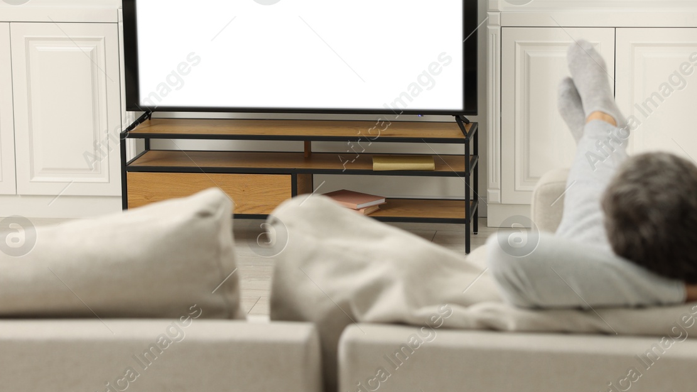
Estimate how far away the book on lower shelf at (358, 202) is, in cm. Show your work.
Edges: (324, 193), (381, 204)
Actual span ~ 22.0 cm
Span in the image = sqrt((381 - 324)**2 + (204 - 193)**2) = 58 px
Focal length ~ 900 px
Distance = focal length * actual span / span in the image = 900 * 22.0 / 58 = 341.4 cm
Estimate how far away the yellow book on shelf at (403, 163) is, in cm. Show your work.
Edges: (372, 163), (434, 163)
Actual span ~ 23.5 cm
Span in the image = 434 - 372 = 62 px
Distance = focal length * actual span / span in the image = 900 * 23.5 / 62 = 341.1 cm
